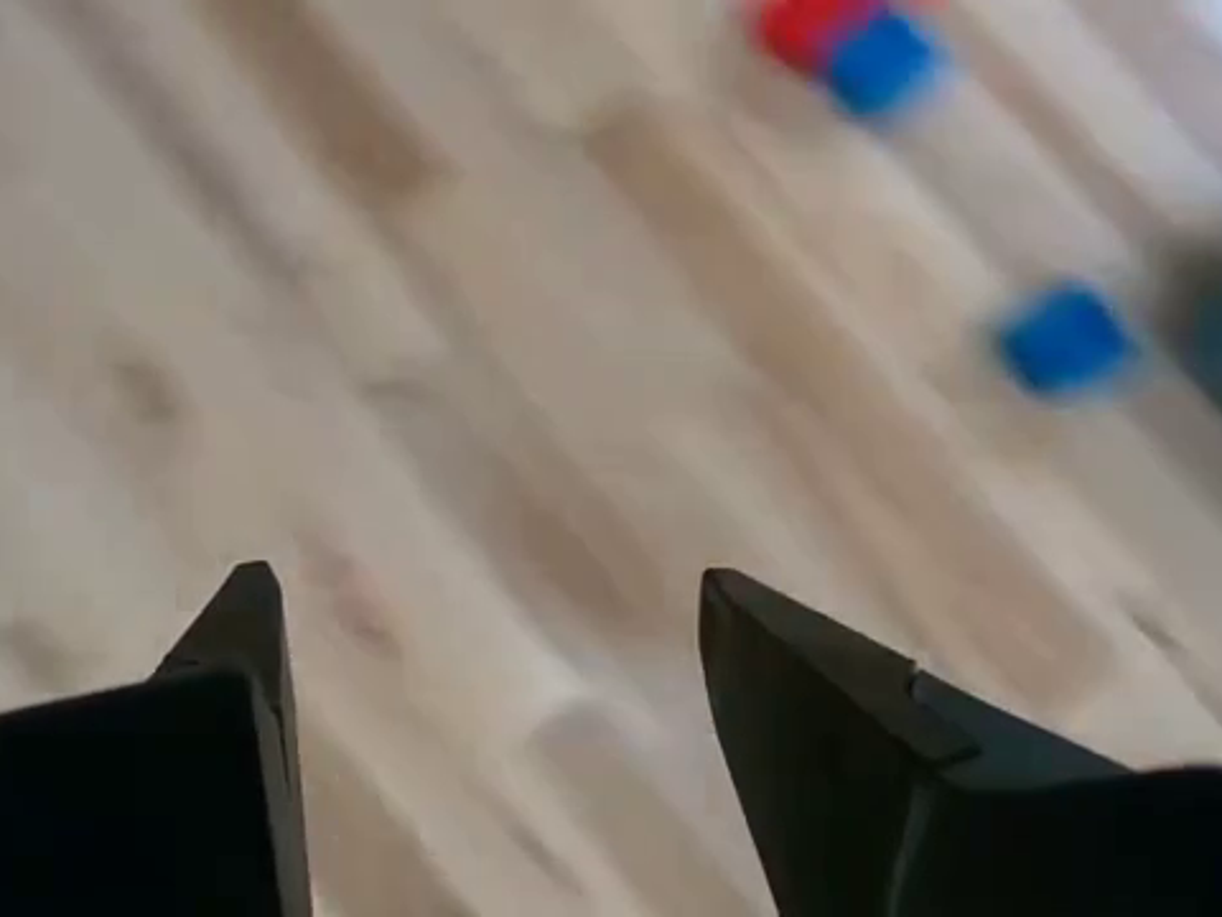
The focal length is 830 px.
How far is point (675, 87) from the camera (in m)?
0.33
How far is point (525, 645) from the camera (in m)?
0.32
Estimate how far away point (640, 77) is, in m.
0.33
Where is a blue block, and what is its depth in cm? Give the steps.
Location: (1065, 342)
Edges: (1032, 301), (1092, 383)
Span in pixels = √((1092 − 1032)² + (383 − 301)²) = 102 px
Physical span ≈ 3.6 cm
Depth = focal length × physical span ÷ span in pixels = 830 × 3.6 ÷ 102 = 29.3 cm
